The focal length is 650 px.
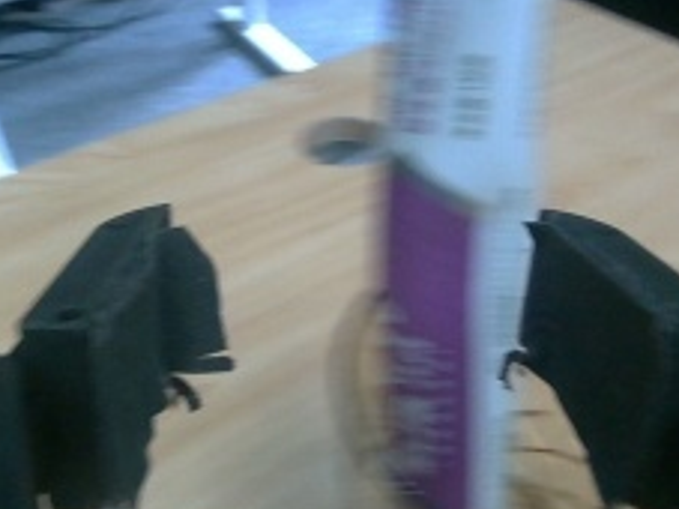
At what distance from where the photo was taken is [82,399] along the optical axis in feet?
0.226

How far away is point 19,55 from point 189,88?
1.710 feet

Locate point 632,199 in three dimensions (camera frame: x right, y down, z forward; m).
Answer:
(0.147, -0.028, 0.336)

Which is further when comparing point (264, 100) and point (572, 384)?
point (264, 100)

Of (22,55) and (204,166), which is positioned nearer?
(204,166)

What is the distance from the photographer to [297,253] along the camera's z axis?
309 mm

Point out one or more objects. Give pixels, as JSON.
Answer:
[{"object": "tall white-and-purple tube", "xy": [453, 178]}]

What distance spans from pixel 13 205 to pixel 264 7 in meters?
1.654

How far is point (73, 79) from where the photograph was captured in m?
1.568

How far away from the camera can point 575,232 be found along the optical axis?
0.094 meters

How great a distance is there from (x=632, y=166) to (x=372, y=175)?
13.9 cm

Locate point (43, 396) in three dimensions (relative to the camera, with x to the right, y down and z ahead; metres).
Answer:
(-0.032, 0.016, 0.069)

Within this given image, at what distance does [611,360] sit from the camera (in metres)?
0.082

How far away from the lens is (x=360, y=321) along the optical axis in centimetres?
28.0

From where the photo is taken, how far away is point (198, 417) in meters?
0.245

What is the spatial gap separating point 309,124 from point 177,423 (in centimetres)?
20.5

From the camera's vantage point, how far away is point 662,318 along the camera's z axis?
73mm

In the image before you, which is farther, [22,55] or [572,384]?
[22,55]
